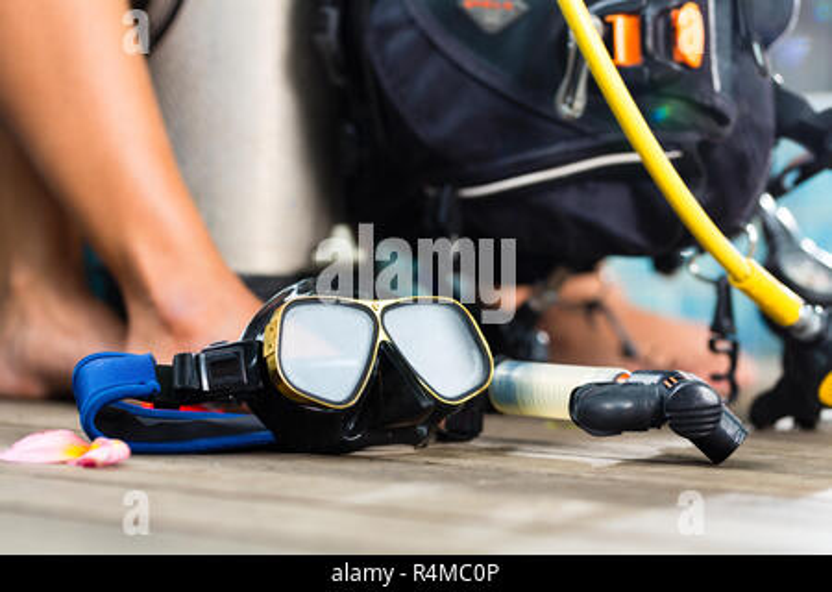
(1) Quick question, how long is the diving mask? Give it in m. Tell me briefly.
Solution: Around 0.30 metres long.
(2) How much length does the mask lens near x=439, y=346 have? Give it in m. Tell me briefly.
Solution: 0.09 metres end to end.
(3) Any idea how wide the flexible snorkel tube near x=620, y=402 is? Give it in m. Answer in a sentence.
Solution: I'd say 0.05 metres.
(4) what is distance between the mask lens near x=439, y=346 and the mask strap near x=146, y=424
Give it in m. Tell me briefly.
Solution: ~0.22 metres
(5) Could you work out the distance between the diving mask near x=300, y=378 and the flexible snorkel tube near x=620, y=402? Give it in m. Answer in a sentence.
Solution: The distance is about 0.23 metres.
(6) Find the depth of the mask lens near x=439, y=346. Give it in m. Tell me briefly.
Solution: 1.34 metres from the camera.
